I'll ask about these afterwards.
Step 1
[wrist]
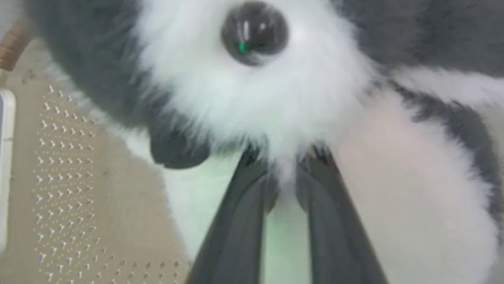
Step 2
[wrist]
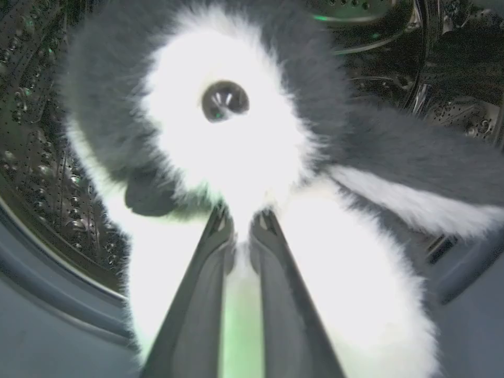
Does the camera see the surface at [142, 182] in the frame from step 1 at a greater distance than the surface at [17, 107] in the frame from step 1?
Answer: Yes
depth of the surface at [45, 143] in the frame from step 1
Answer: Depth: 23.9 cm.
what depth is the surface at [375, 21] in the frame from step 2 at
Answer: It's roughly 35.8 cm from the lens.
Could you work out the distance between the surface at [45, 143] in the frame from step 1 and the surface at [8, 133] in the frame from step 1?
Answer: Around 3.2 cm.
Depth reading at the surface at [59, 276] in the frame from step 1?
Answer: Roughly 23.5 cm from the viewpoint.
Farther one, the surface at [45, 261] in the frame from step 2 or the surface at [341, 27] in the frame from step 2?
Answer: The surface at [341, 27] in the frame from step 2 is the more distant one.
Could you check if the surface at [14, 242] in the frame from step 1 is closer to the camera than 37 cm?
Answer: Yes
